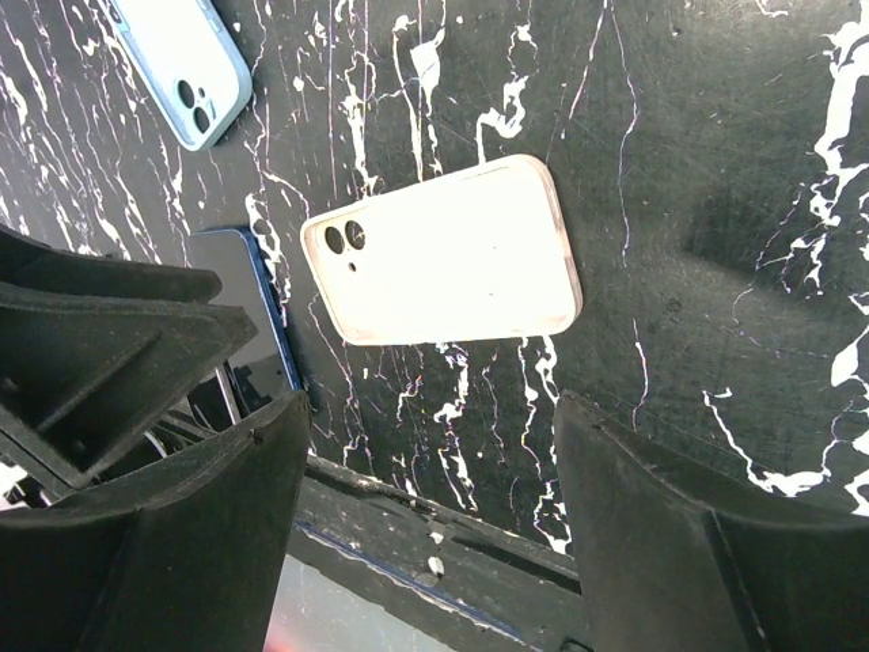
[INFO] gripper opening for the phone case seen at (456, 257): 7.9 centimeters
[INFO] camera depth of the phone case seen at (456, 257): 25.1 centimeters
